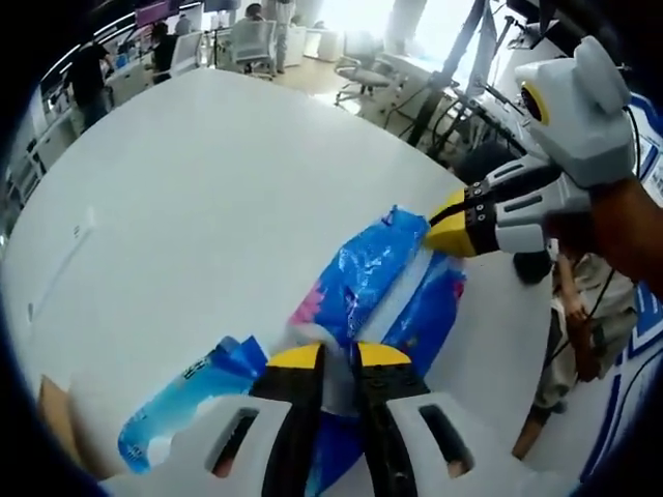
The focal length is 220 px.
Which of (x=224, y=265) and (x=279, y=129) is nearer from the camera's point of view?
(x=224, y=265)

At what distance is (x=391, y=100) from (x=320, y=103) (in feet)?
7.32

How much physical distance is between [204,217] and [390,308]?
18.4cm

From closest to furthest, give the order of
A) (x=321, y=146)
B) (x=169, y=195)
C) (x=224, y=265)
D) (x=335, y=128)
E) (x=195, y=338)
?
1. (x=195, y=338)
2. (x=224, y=265)
3. (x=169, y=195)
4. (x=321, y=146)
5. (x=335, y=128)

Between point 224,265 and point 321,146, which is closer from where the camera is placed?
point 224,265

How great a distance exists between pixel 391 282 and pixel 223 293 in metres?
0.13

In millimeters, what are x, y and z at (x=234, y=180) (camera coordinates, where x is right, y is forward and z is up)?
(-116, 213, 72)

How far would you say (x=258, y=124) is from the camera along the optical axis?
0.913 ft

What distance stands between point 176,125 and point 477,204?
44.4cm

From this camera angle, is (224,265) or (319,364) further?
(224,265)

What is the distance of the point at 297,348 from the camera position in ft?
0.32

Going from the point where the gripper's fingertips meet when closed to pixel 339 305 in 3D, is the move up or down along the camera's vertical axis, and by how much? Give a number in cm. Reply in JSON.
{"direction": "up", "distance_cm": 1.9}

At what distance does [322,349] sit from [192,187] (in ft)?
0.72

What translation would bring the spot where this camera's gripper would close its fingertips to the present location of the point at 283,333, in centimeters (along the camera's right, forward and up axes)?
(-3.9, 2.5, -1.4)

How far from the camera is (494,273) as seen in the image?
0.22m

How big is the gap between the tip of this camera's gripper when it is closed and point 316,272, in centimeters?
6.4

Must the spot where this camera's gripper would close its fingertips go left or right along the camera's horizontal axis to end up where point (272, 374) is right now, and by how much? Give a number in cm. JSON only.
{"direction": "left", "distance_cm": 2.5}

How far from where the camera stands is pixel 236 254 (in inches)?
6.79

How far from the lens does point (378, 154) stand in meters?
0.28

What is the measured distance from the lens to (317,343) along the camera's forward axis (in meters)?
0.11

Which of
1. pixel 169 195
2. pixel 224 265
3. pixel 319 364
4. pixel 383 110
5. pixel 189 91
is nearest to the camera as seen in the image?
pixel 319 364

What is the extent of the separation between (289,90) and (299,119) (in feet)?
0.50

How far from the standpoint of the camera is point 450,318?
5.07 inches

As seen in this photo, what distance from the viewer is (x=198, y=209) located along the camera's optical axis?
0.19 metres

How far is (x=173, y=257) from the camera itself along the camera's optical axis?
0.16 meters

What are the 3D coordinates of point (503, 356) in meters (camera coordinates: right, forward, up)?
(0.179, 0.165, -0.120)

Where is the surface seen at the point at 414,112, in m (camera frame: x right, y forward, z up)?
(0.853, 2.050, 1.528)
